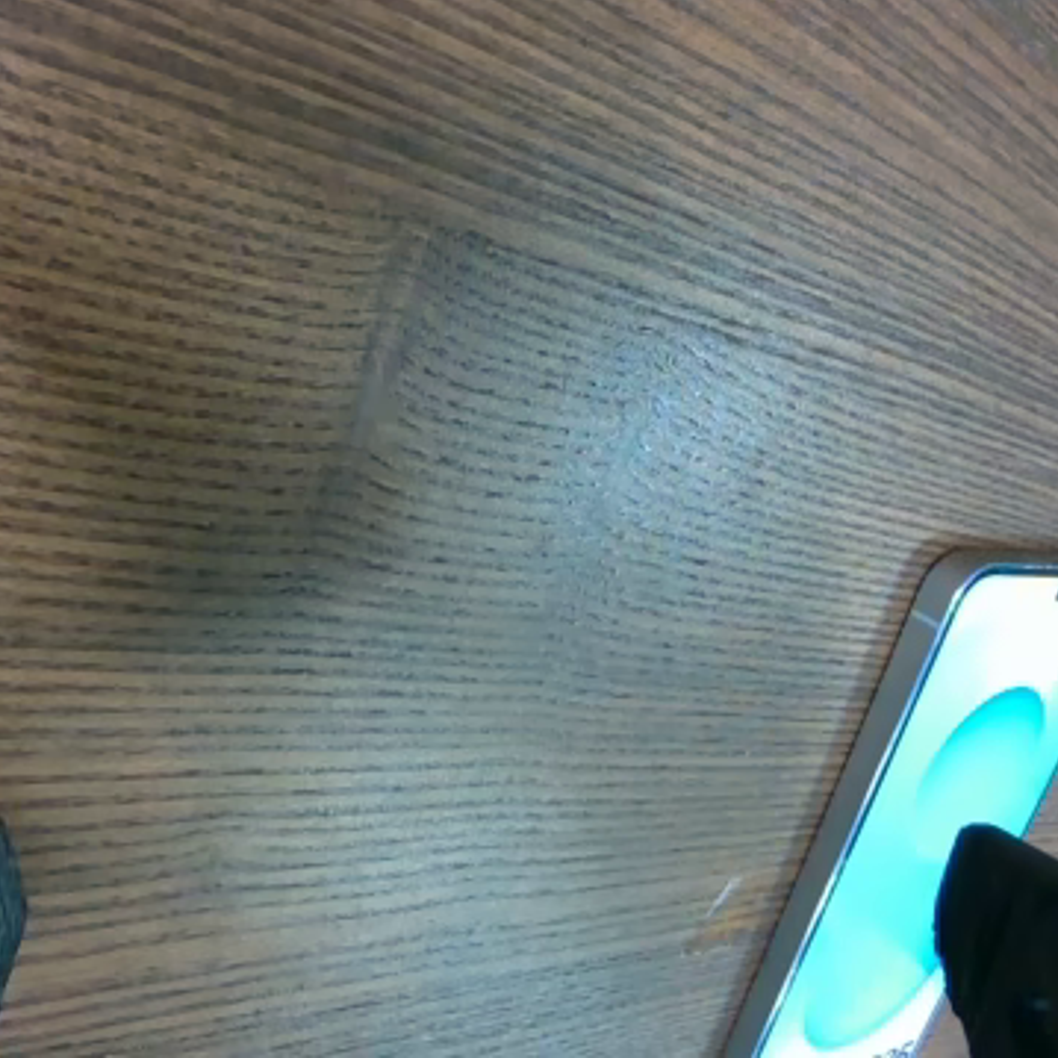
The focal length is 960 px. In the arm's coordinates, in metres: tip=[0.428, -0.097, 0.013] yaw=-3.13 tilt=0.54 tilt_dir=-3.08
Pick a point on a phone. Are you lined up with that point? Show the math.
Phone: pixel (1018, 620)
Where the gripper would land: (369, 723)
Error right in the picture ≈ 0.129 m
Error up in the picture ≈ -0.018 m (as if seen from straight overhead; perspective puts the point's pixel above the landing spot)
Picture right, in the arm's axes = (cos(yaw), sin(yaw)) = (cos(-3.13), sin(-3.13)) = (-1.000, -0.012)
Picture up, in the arm's axes = (-sin(yaw), cos(yaw)) = (0.012, -1.000)
Move = error right × picture right + error up × picture up = 0.129 × (-1.000, -0.012) + (-0.018) × (0.012, -1.000) = (-0.129, 0.016) m
New position = tip + move = (0.428, -0.097) + (-0.129, 0.016) = (0.299, -0.081) m
Length of the move = √((-0.129)² + 0.016²) = 0.130 m
Lined up (within 0.02 m)? 0.130 ≥ 0.02, so no
